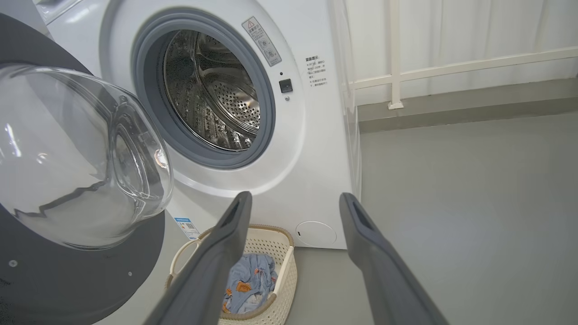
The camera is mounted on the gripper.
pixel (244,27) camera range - 13.9 inches
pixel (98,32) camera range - 16.2 inches
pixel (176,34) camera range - 17.8 inches
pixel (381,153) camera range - 36.4 inches
